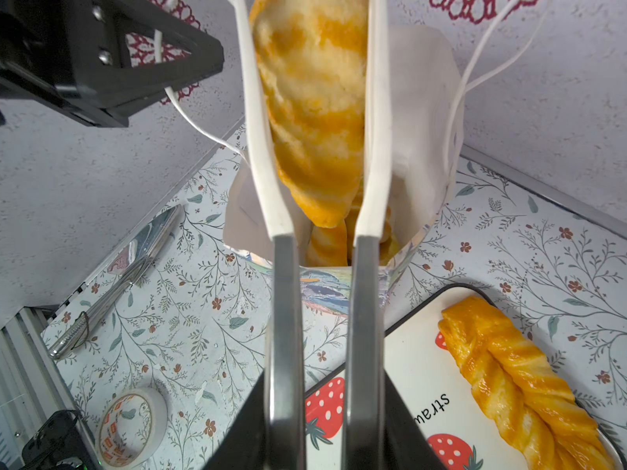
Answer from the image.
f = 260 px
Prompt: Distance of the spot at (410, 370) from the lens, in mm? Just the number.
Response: 358

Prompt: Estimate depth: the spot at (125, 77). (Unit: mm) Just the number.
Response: 151

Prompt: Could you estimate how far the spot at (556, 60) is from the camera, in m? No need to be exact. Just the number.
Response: 0.32

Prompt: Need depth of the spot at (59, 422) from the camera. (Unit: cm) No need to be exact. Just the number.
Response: 43

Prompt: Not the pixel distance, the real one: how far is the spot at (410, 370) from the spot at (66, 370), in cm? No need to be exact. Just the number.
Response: 56

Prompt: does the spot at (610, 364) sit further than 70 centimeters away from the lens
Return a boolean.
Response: false

